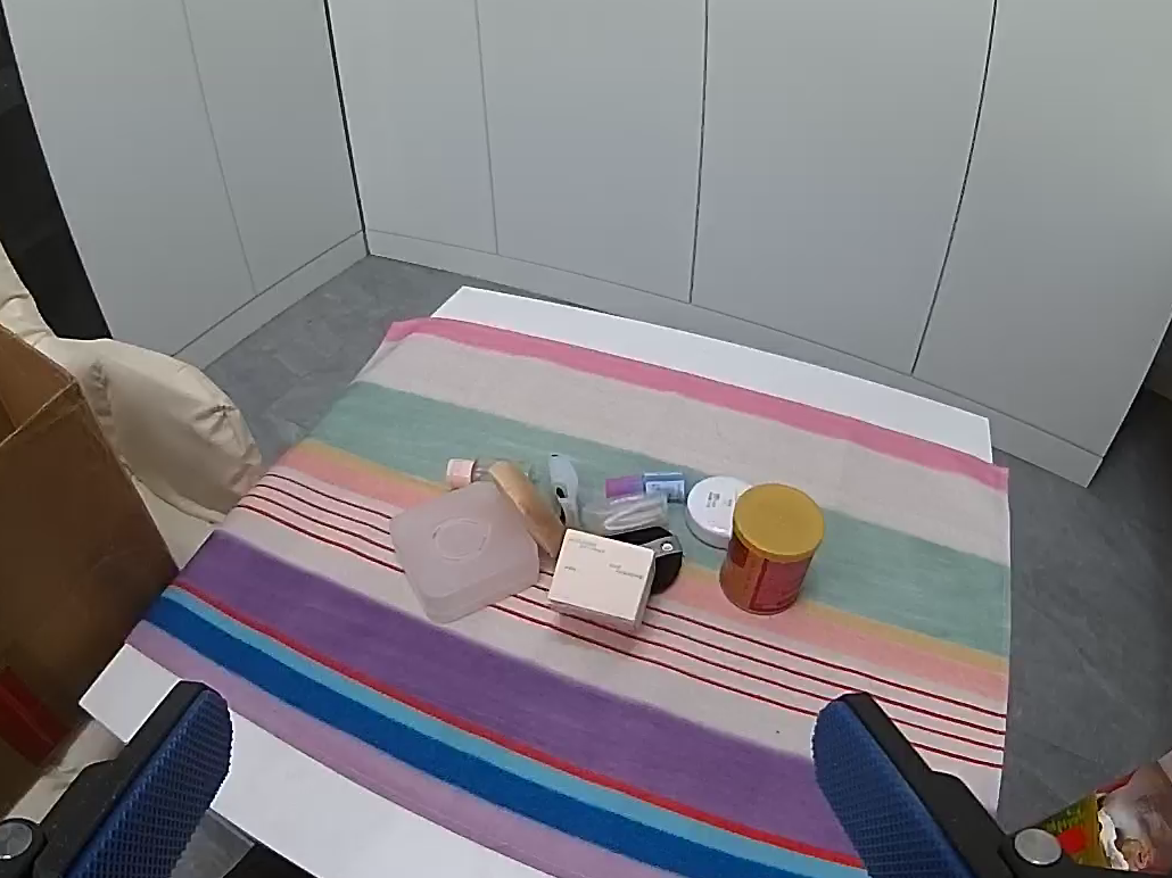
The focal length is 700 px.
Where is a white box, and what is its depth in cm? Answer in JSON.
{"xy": [604, 581], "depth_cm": 37.9}
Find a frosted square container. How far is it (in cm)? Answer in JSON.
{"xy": [461, 560], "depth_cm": 43.1}
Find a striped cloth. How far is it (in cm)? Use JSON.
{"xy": [514, 709], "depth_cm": 38.3}
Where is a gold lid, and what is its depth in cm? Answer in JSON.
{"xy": [768, 549], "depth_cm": 37.5}
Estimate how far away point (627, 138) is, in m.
1.181
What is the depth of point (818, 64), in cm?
89.3
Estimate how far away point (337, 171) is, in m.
1.565
